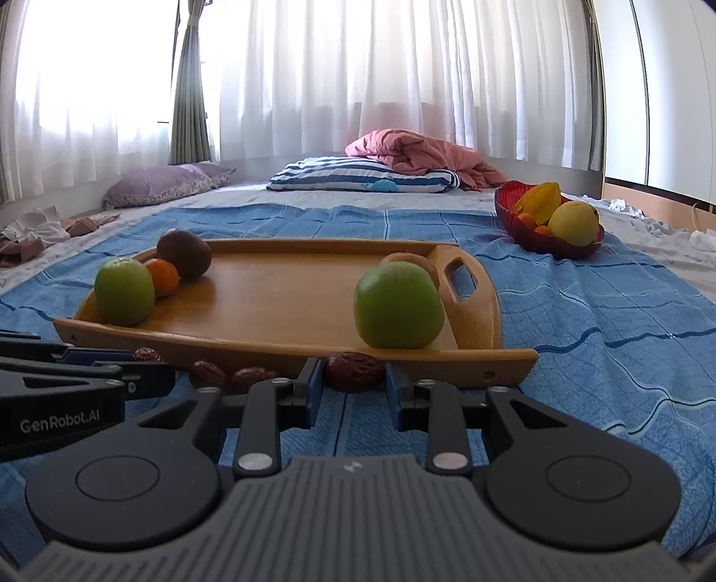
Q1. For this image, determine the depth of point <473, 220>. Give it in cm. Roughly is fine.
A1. ~62 centimetres

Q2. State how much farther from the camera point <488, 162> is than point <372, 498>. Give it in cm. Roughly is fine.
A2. ~151 centimetres

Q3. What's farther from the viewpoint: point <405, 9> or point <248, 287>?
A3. point <405, 9>

